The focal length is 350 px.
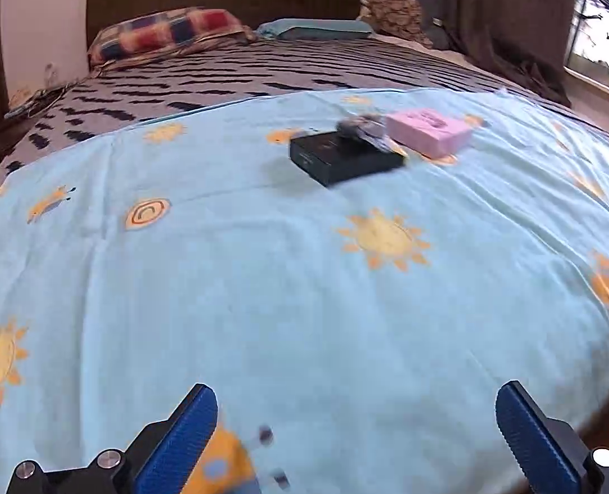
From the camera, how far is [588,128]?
1.925ft

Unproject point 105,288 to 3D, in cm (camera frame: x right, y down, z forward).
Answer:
(-13.2, 2.2, 19.9)

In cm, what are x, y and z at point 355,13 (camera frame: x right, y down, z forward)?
(23.1, -137.9, 167.1)

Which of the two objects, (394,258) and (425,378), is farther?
(394,258)

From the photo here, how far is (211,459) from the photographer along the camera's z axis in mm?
121

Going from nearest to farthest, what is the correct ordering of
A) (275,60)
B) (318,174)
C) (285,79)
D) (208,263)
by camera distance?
(208,263)
(318,174)
(285,79)
(275,60)

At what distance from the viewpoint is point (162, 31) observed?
1.117 meters

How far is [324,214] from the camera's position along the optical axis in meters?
0.254

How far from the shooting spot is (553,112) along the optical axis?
2.183 feet

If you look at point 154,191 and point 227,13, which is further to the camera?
point 227,13

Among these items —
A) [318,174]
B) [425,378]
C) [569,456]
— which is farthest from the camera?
[318,174]

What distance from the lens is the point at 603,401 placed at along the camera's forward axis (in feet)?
0.500

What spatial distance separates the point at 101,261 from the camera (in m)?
0.221

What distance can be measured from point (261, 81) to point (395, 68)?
39.4 cm

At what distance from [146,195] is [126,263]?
3.74 inches

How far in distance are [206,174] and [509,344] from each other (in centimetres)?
28.4

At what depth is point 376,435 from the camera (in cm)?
12.9

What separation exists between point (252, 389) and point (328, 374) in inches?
1.41

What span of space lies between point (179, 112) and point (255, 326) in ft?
1.500

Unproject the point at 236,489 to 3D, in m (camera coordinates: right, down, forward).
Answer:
(-0.032, 0.095, 0.112)

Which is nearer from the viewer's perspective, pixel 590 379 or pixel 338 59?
pixel 590 379

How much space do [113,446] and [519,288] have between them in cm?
24.1

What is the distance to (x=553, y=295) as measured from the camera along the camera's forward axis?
179 mm
